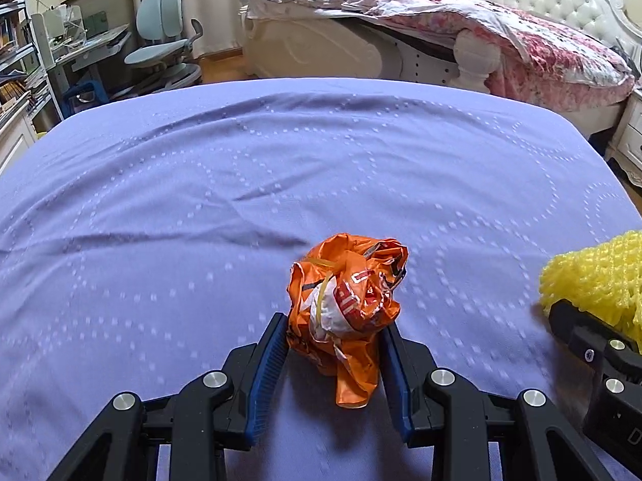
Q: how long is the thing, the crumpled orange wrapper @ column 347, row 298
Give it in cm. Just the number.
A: 5
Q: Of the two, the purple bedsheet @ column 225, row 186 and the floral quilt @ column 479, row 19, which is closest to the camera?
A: purple bedsheet
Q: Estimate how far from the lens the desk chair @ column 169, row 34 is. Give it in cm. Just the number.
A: 163
